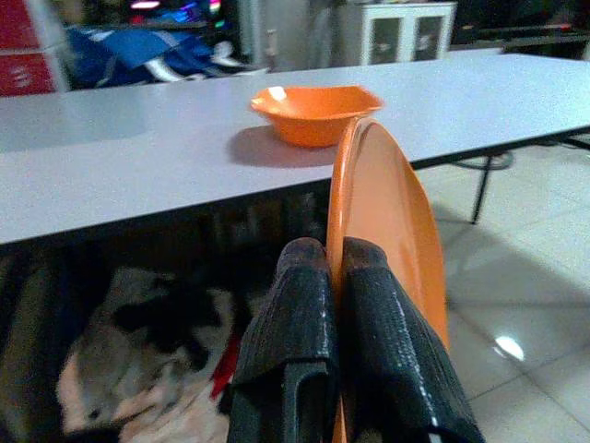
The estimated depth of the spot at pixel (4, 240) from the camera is 316 millimeters.
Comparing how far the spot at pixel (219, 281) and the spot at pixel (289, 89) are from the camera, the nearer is the spot at pixel (289, 89).
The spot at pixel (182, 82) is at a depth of 917 millimeters.
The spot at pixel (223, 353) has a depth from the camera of 812 millimeters.
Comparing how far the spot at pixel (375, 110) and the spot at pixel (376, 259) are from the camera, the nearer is the spot at pixel (376, 259).
